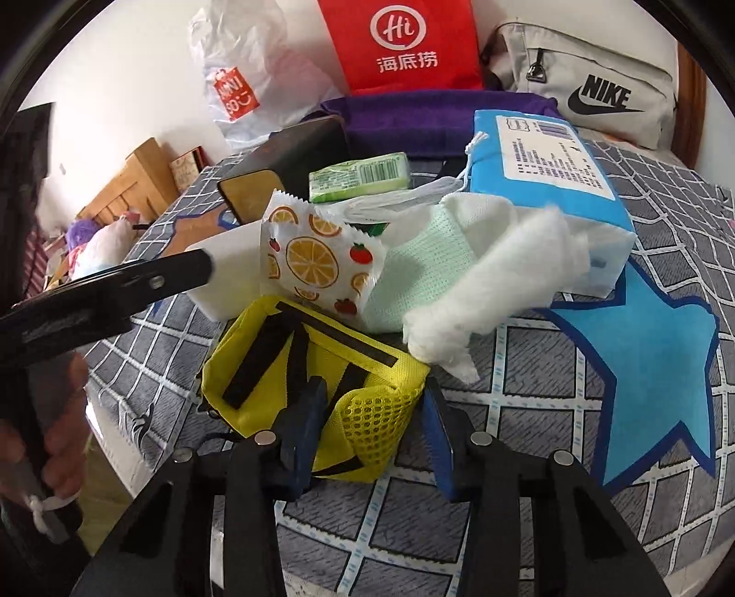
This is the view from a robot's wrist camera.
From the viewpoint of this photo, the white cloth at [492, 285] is 8.9 cm away.
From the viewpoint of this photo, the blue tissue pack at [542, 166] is 11.8 cm away.
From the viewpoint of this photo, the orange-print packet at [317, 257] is 12.0 cm away.
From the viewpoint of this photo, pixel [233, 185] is 20.3 cm away.
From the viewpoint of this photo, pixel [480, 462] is 6.6 cm away.
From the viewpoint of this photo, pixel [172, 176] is 69.9 cm away.
